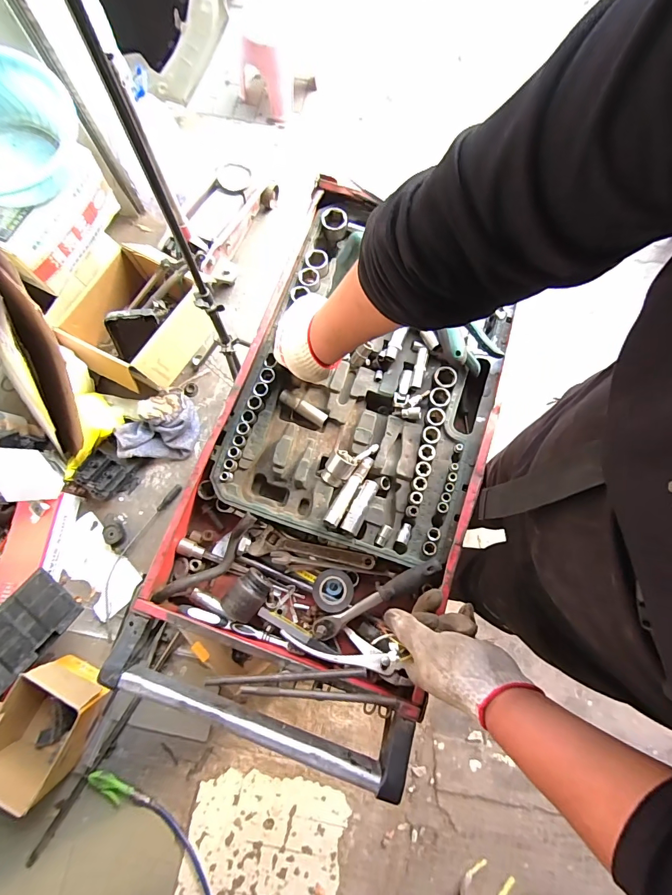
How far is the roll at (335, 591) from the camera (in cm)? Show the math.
Edge pixels: (333, 568), (333, 614)
Actual size parallel to the image plane ~ 6.5 cm
Apparent size = 614 - 568 = 46 px
Focal length ~ 390 px
Depth = focal length * actual size / apparent size = 390 * 6.5 / 46 = 55.1 cm
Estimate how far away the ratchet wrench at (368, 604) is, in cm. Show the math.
Edge pixels: (313, 636), (440, 564)
Actual size parallel to the image plane ~ 20.0 cm
Apparent size = sqrt((440 - 313)**2 + (636 - 564)**2) = 146 px
Depth = focal length * actual size / apparent size = 390 * 20.0 / 146 = 53.4 cm
